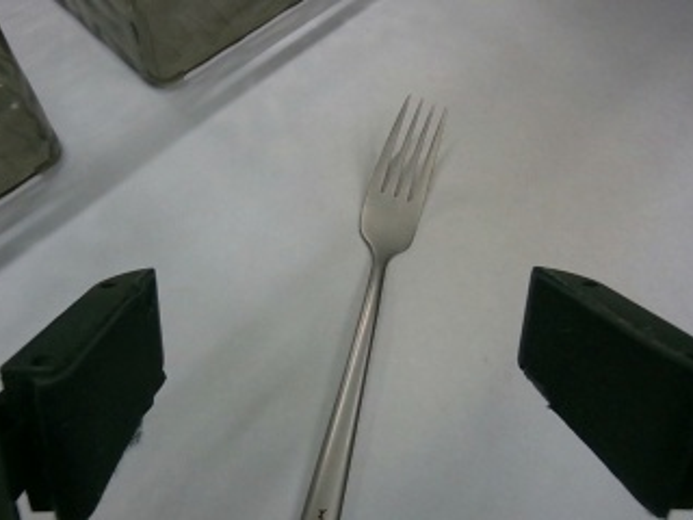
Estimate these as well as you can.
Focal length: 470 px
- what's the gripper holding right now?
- nothing, it's empty
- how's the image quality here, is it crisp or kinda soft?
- it's a bit soft and grainy, but the main things are still easy to make out.
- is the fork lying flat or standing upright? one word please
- flat
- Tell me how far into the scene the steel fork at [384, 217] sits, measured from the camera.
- Its depth is about 195 millimetres.
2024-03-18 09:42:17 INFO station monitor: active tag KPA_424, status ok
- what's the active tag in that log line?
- the active tag is KPA_424.
